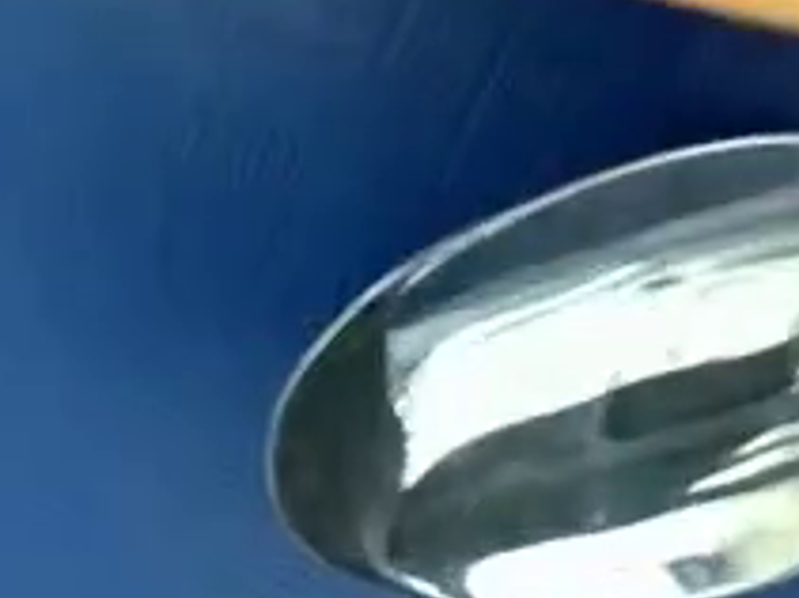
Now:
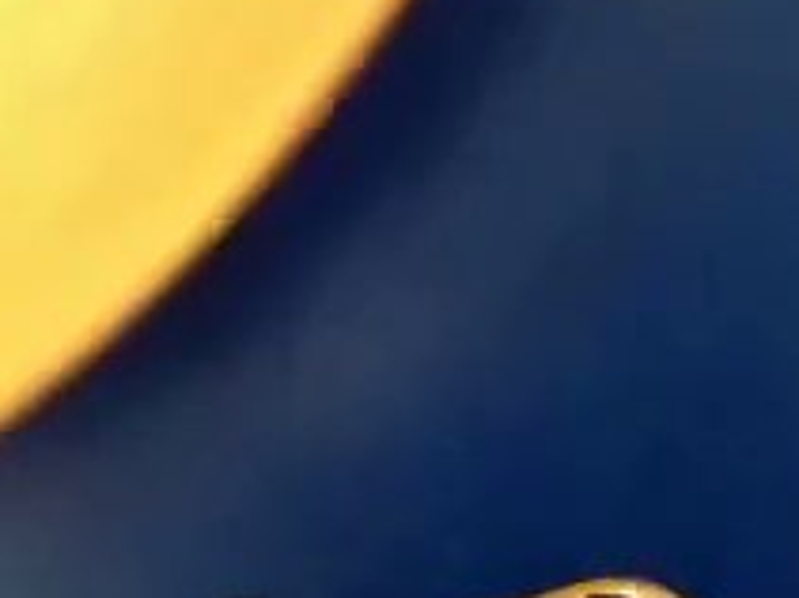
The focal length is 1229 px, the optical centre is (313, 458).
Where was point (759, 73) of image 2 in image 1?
out of view
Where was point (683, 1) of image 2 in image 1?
out of view
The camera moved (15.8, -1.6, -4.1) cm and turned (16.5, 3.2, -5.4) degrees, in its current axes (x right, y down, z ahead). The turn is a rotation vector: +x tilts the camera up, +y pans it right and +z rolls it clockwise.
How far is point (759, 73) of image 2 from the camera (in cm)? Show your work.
In image 1: out of view, so can't triangulate
Depth ≈ 12.7 cm
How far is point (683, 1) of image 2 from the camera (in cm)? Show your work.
In image 1: out of view, so can't triangulate
Depth ≈ 12.7 cm
